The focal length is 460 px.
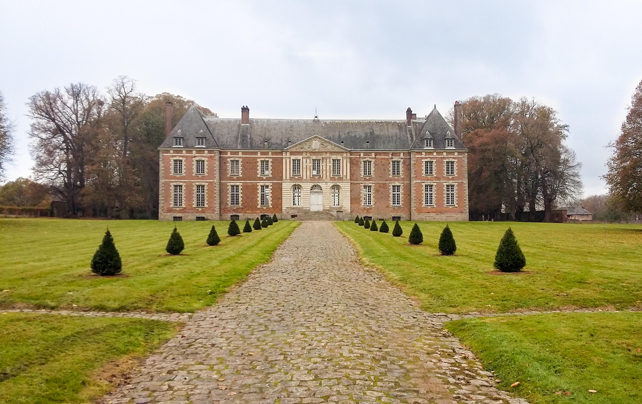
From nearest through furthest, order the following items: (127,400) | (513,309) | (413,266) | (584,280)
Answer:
(127,400), (513,309), (584,280), (413,266)

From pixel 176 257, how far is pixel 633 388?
12700mm

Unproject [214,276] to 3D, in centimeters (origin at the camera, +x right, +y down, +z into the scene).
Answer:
(-277, 195, 1191)

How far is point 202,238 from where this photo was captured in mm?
22484

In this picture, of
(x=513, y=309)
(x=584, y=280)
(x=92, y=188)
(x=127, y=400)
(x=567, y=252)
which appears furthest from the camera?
(x=92, y=188)

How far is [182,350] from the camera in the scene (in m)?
6.62

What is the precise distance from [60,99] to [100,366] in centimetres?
4601

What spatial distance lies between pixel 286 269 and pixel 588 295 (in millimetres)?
7868

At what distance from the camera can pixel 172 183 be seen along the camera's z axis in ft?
135

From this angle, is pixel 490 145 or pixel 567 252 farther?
pixel 490 145

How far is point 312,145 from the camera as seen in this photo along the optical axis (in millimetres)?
42219

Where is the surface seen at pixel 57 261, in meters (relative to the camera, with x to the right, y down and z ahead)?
(-7.78, 1.77, 13.48)

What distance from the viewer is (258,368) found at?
19.1 feet

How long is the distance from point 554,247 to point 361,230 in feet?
38.3

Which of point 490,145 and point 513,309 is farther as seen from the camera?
point 490,145

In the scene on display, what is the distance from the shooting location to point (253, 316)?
27.9 ft

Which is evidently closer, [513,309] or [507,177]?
[513,309]

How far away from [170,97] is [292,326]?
48.7m

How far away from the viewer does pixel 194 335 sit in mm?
7383

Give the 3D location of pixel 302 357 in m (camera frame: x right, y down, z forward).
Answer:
(-0.25, 2.09, 6.15)

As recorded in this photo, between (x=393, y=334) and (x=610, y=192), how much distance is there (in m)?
28.6

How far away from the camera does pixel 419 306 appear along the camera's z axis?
31.2 feet

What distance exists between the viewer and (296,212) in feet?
139
